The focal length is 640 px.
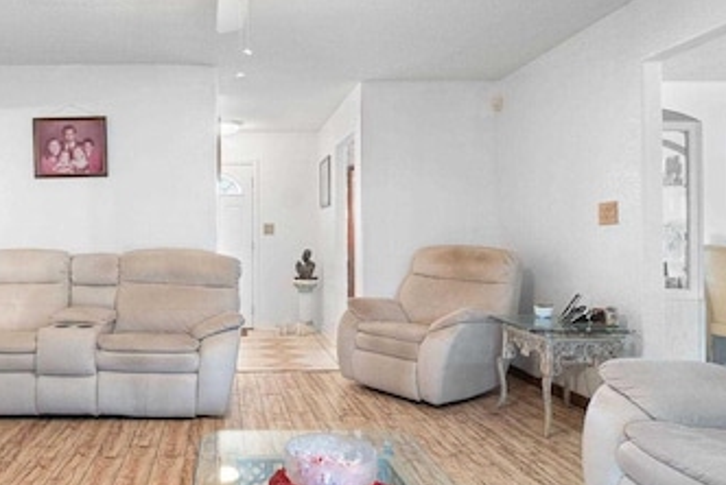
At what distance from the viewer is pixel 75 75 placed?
460 centimetres

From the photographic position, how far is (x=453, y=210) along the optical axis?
5.65 meters

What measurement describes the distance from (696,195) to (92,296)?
16.0 feet

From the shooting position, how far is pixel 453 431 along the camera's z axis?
3.75 meters

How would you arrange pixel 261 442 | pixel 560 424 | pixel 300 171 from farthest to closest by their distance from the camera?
pixel 300 171 → pixel 560 424 → pixel 261 442

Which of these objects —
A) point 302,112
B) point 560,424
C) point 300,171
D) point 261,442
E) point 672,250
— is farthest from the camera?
point 300,171

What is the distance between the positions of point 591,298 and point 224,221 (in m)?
4.57

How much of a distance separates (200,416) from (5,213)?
2.29 m

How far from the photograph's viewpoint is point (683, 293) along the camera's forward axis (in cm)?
465

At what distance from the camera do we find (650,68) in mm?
3938

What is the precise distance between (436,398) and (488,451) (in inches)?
29.4

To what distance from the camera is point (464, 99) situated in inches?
224

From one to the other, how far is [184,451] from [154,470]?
1.04 ft

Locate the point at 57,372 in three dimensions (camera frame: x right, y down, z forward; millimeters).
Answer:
(-1851, 792, 3575)

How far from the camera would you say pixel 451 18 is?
4.03 metres

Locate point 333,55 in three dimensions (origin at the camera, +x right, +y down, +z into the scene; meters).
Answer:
(-0.25, -1.34, 4.66)

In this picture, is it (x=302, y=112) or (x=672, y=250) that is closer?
(x=672, y=250)

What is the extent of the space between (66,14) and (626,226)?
3.49m

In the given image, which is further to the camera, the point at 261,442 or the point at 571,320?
the point at 571,320

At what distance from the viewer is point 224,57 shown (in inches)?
181

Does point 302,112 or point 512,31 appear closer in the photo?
point 512,31

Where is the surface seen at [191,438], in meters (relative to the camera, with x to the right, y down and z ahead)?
(-0.97, 1.10, 3.43)

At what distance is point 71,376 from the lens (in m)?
3.59
